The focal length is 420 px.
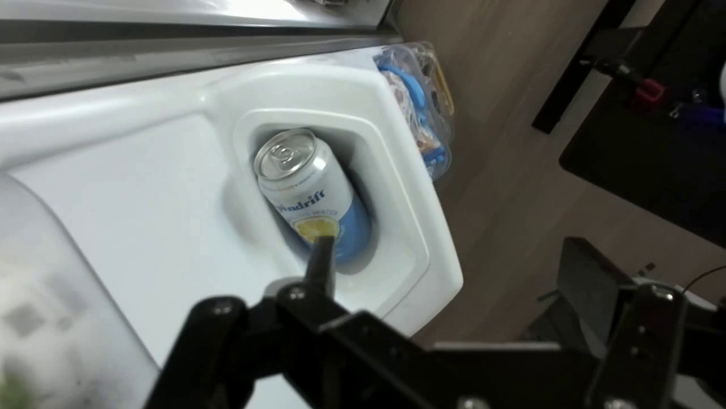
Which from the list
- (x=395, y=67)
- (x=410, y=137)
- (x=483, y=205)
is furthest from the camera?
(x=483, y=205)

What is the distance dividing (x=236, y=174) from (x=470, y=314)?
81.80 inches

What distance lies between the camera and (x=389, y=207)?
15.12 inches

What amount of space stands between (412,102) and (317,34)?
0.836 ft

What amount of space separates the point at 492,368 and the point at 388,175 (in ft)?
0.93

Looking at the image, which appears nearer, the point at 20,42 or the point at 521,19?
the point at 20,42

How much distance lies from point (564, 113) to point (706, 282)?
101.3 cm

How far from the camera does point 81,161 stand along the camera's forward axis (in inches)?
10.03

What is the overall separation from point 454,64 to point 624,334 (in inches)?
65.44

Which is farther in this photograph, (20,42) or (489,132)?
(489,132)

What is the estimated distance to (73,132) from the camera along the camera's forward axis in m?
0.25

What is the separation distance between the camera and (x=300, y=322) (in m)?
0.10

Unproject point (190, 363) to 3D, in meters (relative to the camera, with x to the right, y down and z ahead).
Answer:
(-0.037, 0.033, 0.088)

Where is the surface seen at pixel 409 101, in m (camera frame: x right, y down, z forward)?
(0.091, -0.217, 0.873)

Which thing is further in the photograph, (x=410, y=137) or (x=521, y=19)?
(x=521, y=19)

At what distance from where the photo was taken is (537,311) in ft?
6.84

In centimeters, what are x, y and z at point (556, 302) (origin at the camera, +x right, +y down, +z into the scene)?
(91.8, 46.8, 199.9)

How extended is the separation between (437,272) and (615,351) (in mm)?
308

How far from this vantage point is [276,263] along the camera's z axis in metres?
0.39

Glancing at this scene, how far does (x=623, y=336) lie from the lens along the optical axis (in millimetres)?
90

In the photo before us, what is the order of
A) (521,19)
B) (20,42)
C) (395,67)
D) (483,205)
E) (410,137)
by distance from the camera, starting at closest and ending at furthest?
1. (20,42)
2. (410,137)
3. (395,67)
4. (521,19)
5. (483,205)

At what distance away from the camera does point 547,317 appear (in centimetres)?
208.3

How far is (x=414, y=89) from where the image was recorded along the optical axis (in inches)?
35.15
